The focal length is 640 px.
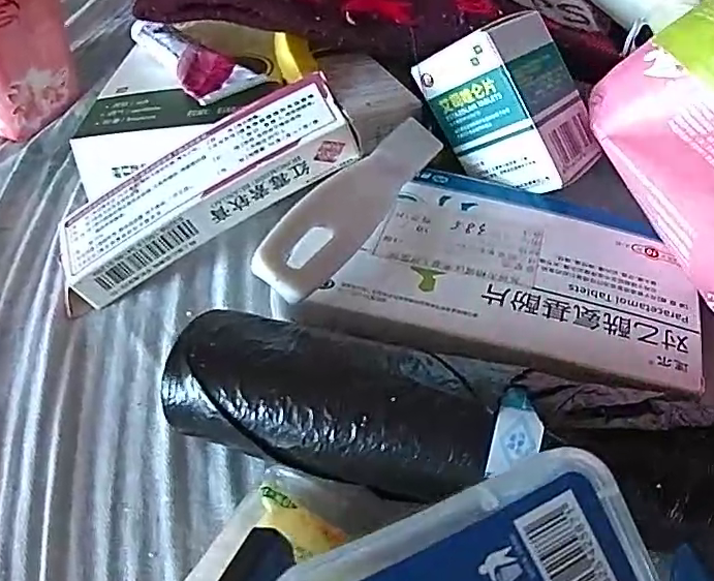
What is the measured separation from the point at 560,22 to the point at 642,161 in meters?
0.12

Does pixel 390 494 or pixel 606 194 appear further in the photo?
pixel 606 194

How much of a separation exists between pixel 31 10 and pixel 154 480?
8.92 inches

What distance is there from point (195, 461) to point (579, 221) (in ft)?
0.44

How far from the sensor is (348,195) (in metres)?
0.18

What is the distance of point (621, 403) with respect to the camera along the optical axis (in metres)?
0.13

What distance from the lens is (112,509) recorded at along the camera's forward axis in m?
0.15

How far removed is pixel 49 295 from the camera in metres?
0.20

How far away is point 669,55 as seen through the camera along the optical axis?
0.18 metres

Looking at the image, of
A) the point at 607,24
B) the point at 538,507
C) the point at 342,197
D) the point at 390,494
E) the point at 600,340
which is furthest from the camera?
the point at 607,24

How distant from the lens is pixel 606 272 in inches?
6.89

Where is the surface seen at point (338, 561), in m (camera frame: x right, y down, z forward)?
(-0.003, 0.037, 0.082)

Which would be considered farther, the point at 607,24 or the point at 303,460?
the point at 607,24

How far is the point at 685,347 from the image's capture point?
0.15 metres

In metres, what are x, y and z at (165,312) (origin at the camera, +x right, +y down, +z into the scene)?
(-0.060, 0.006, 0.193)

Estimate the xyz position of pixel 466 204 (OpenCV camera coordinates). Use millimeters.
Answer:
(34, -27, 196)

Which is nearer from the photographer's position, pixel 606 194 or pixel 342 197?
pixel 342 197

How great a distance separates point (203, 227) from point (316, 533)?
0.10 metres

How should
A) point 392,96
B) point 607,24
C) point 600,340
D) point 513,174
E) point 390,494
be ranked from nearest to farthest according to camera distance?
point 390,494 < point 600,340 < point 513,174 < point 392,96 < point 607,24

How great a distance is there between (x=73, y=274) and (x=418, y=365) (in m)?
0.12

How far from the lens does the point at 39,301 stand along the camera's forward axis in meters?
0.20

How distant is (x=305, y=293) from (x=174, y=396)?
0.04 meters

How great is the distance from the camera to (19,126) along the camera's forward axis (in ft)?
0.90
